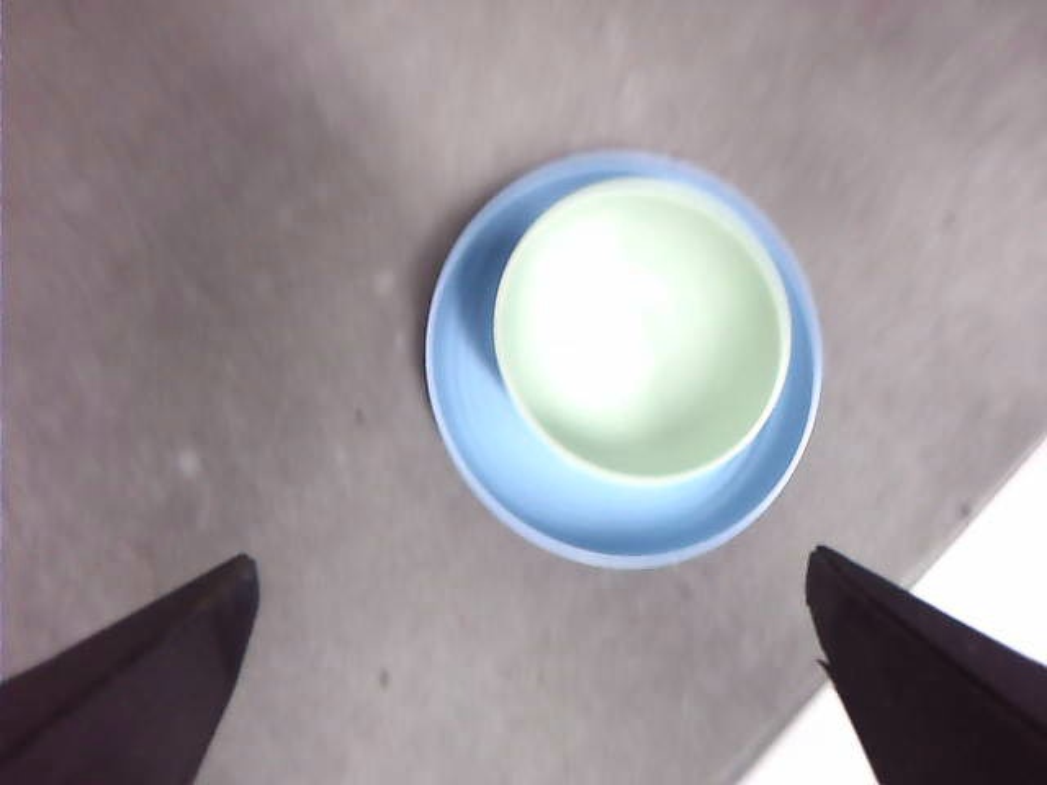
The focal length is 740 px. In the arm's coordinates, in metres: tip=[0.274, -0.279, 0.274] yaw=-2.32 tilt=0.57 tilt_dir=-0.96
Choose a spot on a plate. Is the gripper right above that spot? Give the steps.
Plate: pixel (467, 411)
Where the gripper would land: (473, 551)
Error right in the picture ~ -0.005 m
Error up in the picture ~ 0.068 m
Picture right, in the arm's axes = (cos(yaw), sin(yaw)) = (cos(-2.32), sin(-2.32)) = (-0.681, -0.732)
Picture up, in the arm's axes = (-sin(yaw), cos(yaw)) = (0.732, -0.681)
Move = error right * picture right + error up * picture up = -0.005 * (-0.681, -0.732) + 0.068 * (0.732, -0.681) = (0.053, -0.043) m
Goal = tip + move = (0.274, -0.279) + (0.053, -0.043) = (0.327, -0.322) m
Distance to move = sqrt(0.053**2 + (-0.043)**2) = 0.068 m
Lined up (within 0.02 m)? 0.068 >= 0.02, so no
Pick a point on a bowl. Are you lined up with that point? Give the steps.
Bowl: pixel (640, 329)
Where the gripper would land: (473, 551)
Error right in the picture ~ 0.087 m
Error up in the picture ~ 0.114 m
Picture right, in the arm's axes = (cos(yaw), sin(yaw)) = (cos(-2.32), sin(-2.32)) = (-0.681, -0.732)
Picture up, in the arm's axes = (-sin(yaw), cos(yaw)) = (0.732, -0.681)
Move = error right * picture right + error up * picture up = 0.087 * (-0.681, -0.732) + 0.114 * (0.732, -0.681) = (0.024, -0.141) m
Goal = tip + move = (0.274, -0.279) + (0.024, -0.141) = (0.298, -0.420) m
Distance to move = sqrt(0.024**2 + (-0.141)**2) = 0.143 m
Lined up (within 0.02 m)? 0.143 >= 0.02, so no
